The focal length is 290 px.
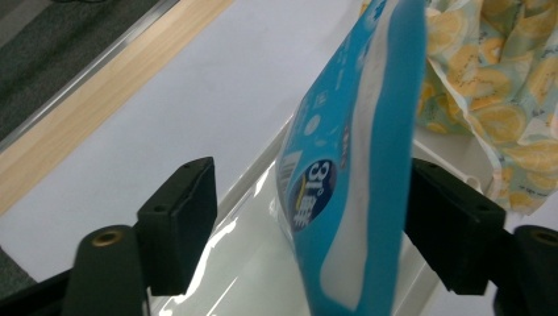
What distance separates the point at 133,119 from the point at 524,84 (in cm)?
40.7

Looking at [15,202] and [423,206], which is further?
[15,202]

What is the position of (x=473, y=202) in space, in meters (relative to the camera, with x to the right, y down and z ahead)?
(0.049, 0.011, 0.072)

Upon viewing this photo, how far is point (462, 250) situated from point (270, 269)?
9.51 inches

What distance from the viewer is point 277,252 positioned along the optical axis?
0.293 m

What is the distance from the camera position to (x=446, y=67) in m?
0.260

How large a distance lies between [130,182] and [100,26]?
112.6 centimetres

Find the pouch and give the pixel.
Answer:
(355, 163)

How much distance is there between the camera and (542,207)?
311mm

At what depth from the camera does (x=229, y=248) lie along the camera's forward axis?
0.292 metres

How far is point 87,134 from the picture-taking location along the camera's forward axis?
32.8 centimetres

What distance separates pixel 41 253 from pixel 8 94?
112.2 cm

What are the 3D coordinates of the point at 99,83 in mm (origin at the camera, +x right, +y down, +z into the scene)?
(-223, -93, 351)

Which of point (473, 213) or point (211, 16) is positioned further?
point (211, 16)

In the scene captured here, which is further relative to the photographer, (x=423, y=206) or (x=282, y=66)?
(x=282, y=66)

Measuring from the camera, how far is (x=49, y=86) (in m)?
1.059

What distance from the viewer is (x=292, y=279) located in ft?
0.940

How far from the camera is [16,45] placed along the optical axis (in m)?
1.094
